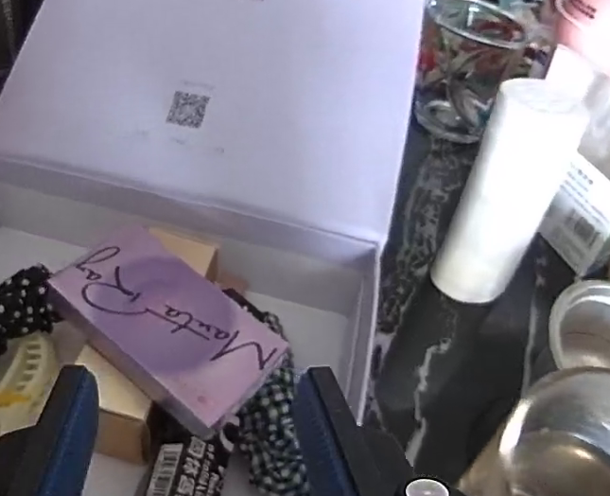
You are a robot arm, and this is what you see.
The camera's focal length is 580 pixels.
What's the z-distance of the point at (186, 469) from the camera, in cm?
20.6

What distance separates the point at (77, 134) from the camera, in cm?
28.4

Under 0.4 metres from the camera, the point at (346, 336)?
yes

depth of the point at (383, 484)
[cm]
8.6

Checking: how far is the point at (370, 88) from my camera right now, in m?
0.292

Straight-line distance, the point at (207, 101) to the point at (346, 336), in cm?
13.9

